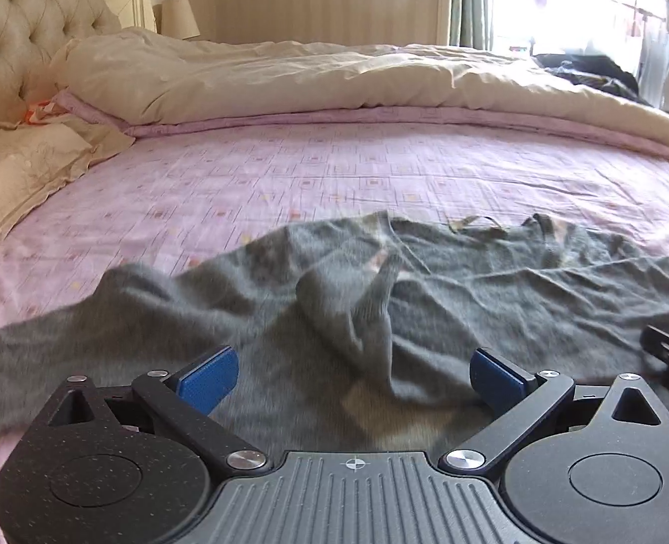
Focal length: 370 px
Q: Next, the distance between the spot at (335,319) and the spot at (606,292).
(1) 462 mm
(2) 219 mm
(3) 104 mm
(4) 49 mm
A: (2) 219 mm
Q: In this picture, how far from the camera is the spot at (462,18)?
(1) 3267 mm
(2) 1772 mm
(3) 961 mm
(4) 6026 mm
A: (2) 1772 mm
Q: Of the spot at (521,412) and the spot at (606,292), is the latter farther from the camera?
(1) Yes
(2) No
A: (1) Yes
